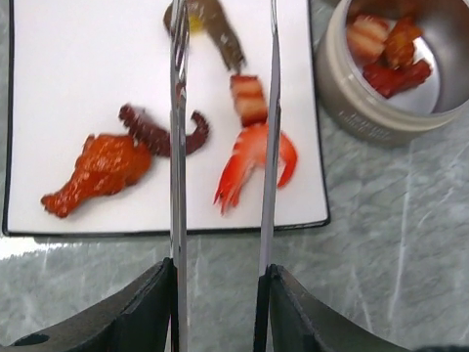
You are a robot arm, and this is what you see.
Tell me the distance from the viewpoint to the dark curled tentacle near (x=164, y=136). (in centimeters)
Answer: Close to 25.7 cm.
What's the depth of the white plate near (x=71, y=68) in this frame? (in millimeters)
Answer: Somewhere near 264 mm.
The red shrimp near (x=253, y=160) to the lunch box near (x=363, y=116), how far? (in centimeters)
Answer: 8.3 cm or so.
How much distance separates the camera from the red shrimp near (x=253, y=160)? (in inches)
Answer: Depth: 10.5 in.
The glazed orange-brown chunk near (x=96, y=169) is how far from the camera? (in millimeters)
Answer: Somewhere near 236 mm.
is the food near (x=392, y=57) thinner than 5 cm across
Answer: Yes.
